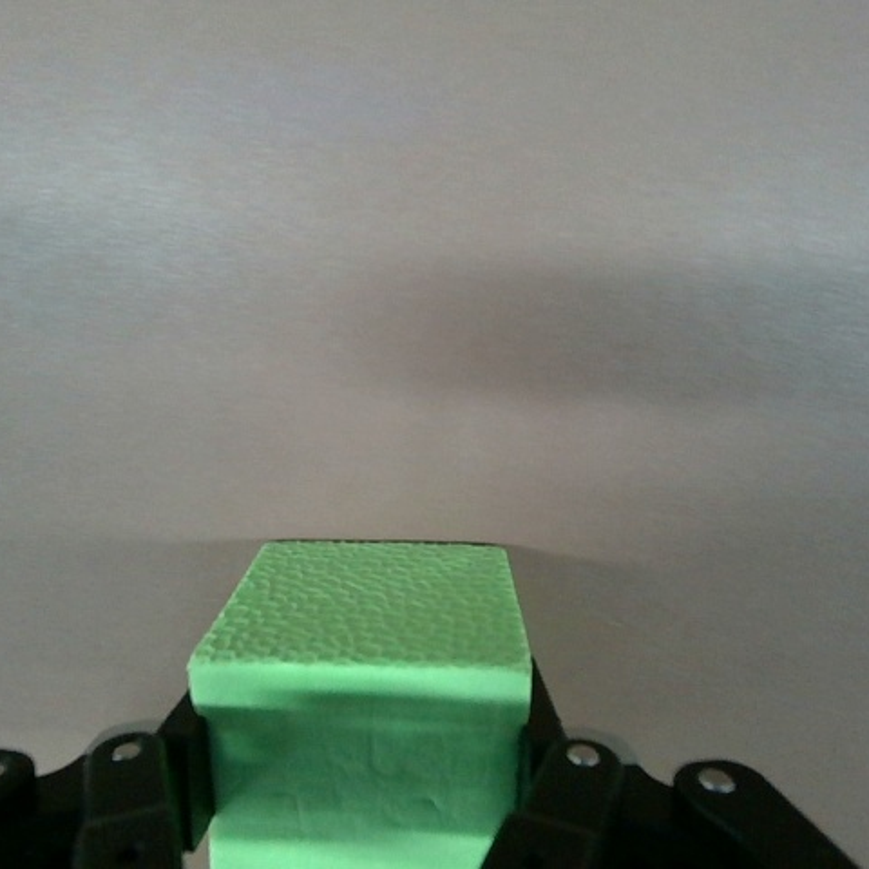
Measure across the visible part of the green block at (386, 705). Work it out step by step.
Physical size ≈ 5.9 cm
Endpoints: (196, 705), (527, 705)
Apparent size = 527 − 196 = 331 px
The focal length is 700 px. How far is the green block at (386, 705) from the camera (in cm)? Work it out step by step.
Distance from the camera = focal length × physical size ÷ apparent size = 700 × 5.9 ÷ 331 = 12.5 cm
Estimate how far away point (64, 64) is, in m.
0.156
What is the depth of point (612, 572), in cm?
18.2
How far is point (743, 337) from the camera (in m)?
0.167
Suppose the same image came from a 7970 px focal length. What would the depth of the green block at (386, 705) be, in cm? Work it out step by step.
Distance from the camera = focal length × physical size ÷ apparent size = 7970 × 5.9 ÷ 331 = 142.1 cm
